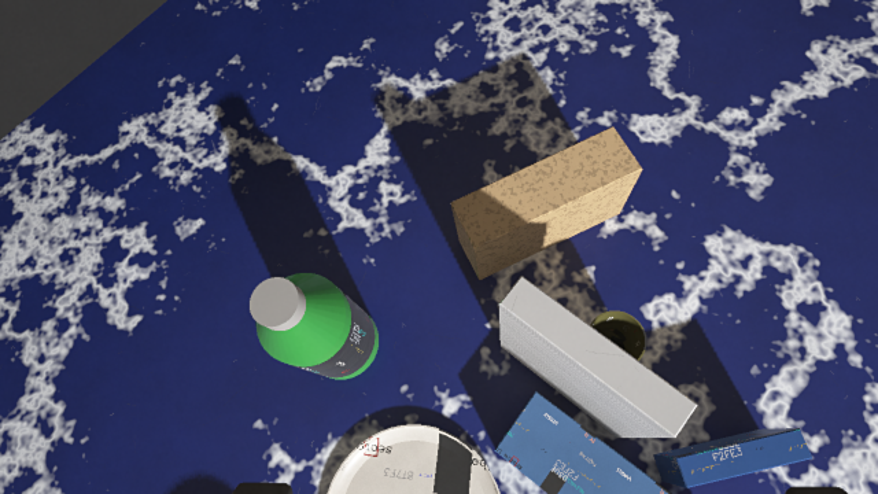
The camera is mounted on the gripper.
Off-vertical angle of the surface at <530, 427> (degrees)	90
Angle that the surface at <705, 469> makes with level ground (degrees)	0
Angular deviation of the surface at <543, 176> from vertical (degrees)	90
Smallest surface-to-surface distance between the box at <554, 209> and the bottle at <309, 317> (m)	0.095
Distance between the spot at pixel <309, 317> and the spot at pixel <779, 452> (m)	0.307
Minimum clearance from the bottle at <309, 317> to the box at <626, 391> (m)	0.101
